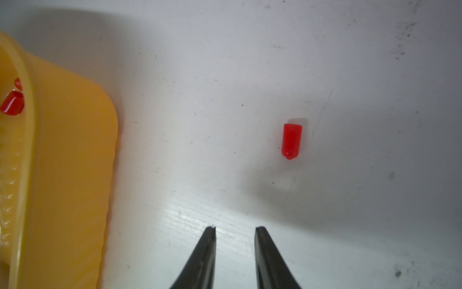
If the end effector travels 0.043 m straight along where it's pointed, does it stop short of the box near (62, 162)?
no
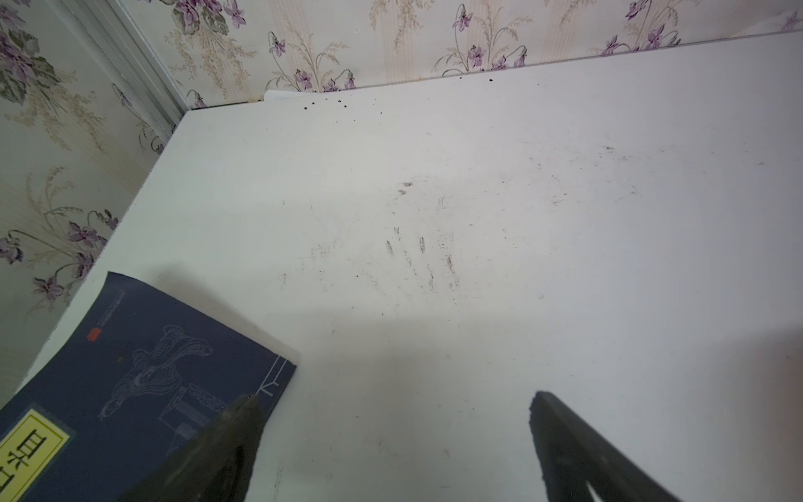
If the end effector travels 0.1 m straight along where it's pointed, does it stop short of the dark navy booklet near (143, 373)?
no
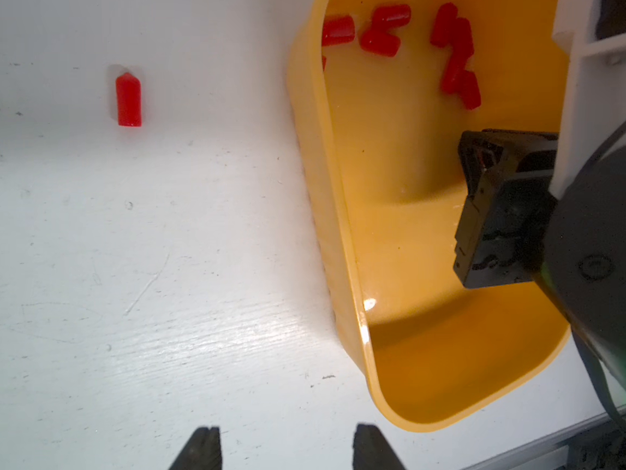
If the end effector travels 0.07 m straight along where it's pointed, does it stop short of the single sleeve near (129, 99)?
yes
